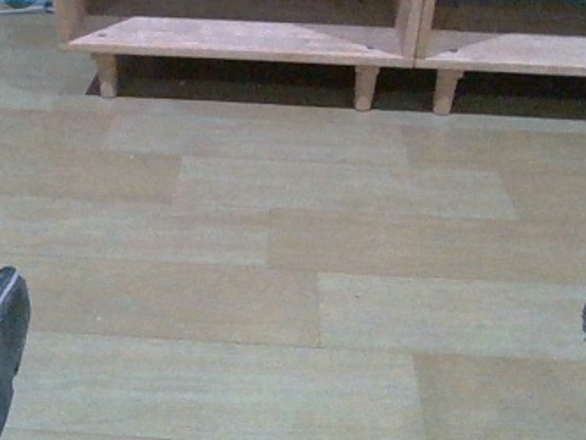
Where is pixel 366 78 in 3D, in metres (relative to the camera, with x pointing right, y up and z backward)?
(0.124, 0.240, -1.181)

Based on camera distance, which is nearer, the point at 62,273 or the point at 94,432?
the point at 94,432

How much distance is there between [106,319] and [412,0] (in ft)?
2.266

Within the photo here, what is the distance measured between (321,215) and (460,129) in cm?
34.6

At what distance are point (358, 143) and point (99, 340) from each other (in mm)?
534

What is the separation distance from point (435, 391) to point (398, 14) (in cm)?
69.2

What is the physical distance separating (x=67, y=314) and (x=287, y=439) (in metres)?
0.289

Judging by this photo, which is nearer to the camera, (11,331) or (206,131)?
(11,331)

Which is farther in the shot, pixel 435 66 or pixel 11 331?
pixel 435 66

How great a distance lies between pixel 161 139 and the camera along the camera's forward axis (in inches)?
43.22

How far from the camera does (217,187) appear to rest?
1.004 m

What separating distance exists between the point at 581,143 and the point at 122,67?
0.809m

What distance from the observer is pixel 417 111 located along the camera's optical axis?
1213 mm

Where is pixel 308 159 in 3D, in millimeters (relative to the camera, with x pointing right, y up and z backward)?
(23, 94, -1076)

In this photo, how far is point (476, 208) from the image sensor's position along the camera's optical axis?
39.52 inches

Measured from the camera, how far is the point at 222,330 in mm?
799

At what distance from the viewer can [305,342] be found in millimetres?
793

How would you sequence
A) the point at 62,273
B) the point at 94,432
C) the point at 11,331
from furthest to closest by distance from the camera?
the point at 62,273
the point at 94,432
the point at 11,331

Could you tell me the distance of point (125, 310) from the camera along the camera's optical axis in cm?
80.9

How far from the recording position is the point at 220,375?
75.1 centimetres

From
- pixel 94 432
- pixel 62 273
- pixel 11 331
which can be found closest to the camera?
pixel 11 331

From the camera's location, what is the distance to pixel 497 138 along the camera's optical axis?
1153 mm

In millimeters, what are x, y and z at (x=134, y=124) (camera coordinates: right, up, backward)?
(-260, 157, -1127)
